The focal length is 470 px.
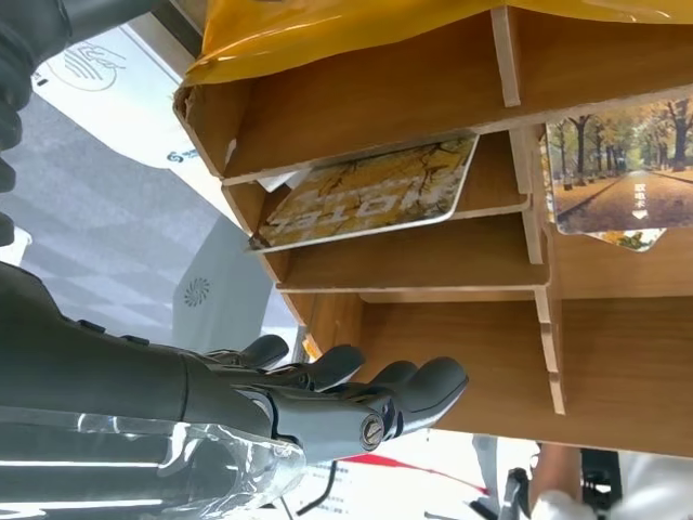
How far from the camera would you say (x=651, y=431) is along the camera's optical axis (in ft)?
0.53

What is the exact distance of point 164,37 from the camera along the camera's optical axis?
17.1 centimetres

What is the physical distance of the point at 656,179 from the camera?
146 mm

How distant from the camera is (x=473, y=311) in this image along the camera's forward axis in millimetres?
210

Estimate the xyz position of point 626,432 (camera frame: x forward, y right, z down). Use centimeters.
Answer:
(16.4, 9.7, 6.0)

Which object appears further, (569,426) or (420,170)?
(569,426)

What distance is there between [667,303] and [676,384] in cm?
3.0

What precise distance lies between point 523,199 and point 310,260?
8.4cm

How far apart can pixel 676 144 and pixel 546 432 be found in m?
0.11

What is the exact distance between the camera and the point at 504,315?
20.3 centimetres

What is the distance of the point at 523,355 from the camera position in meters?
0.19

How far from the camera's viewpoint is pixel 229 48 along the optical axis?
13.6cm

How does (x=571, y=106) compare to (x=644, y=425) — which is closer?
(x=571, y=106)

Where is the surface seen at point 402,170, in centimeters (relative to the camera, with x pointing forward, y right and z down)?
(11.1, 1.3, -2.1)

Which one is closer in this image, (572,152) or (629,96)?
(629,96)

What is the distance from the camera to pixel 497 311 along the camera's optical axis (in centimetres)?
20.4

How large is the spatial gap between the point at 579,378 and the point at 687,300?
4.7 cm

